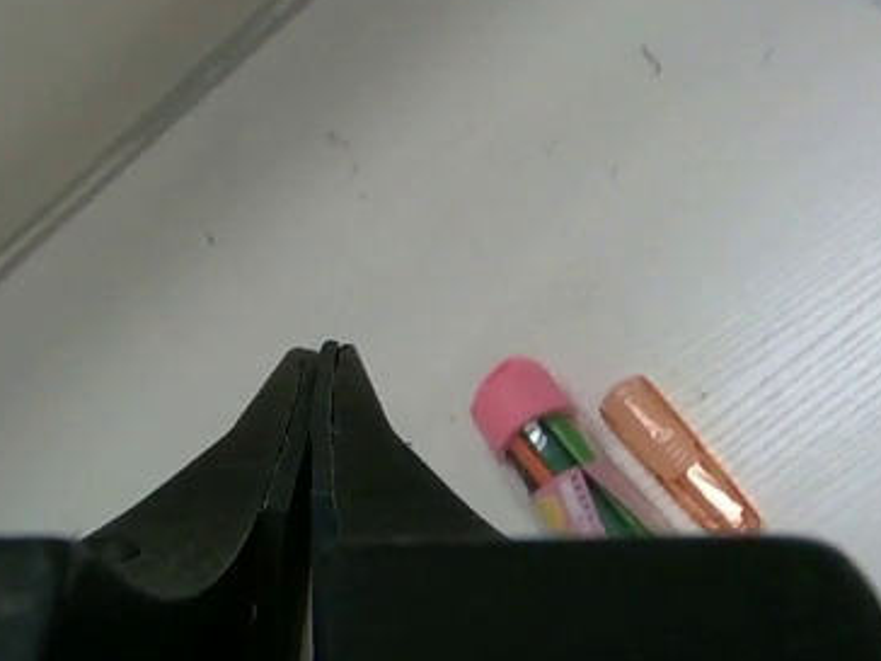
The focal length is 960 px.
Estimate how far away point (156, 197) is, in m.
0.678
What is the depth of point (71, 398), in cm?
64.4
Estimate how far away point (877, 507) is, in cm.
36.7
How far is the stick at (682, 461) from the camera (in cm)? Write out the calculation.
Physical span ≈ 2.7 cm
Edges: (656, 485), (703, 444)
Span in pixels = √((703 - 656)² + (485 - 444)²) = 62 px
Depth = focal length × physical span / span in pixels = 960 × 2.7 / 62 = 41.8 cm
